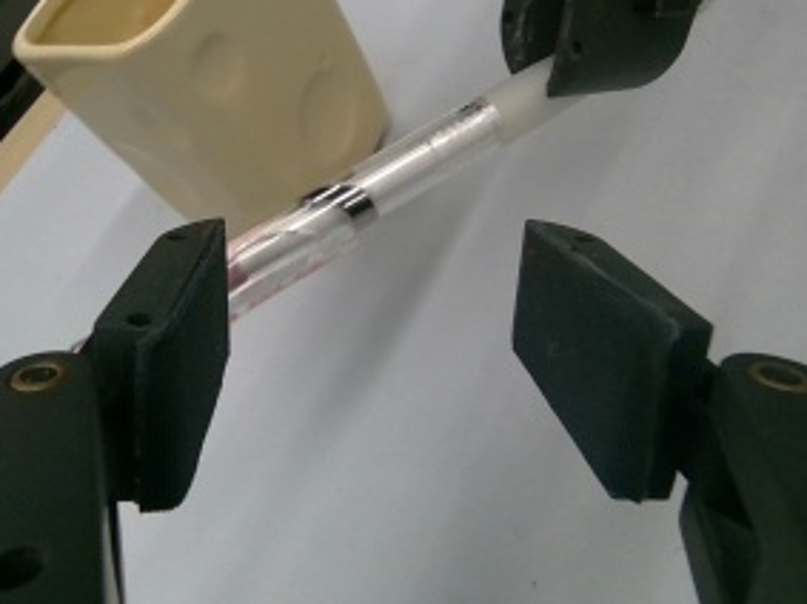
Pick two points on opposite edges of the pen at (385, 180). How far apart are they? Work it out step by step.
True size ≈ 1.1 cm
Opposite edges: (371, 157), (399, 203)
Size in pixels = √((399 − 371)² + (203 − 157)²) = 54 px
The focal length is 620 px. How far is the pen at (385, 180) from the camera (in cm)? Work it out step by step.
Distance = focal length × true size ÷ size in pixels = 620 × 1.1 ÷ 54 = 12.6 cm
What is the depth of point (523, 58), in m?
0.132
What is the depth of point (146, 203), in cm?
31.5
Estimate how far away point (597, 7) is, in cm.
10.8
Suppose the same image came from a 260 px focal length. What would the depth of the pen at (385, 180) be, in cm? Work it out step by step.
Distance = focal length × true size ÷ size in pixels = 260 × 1.1 ÷ 54 = 5.3 cm
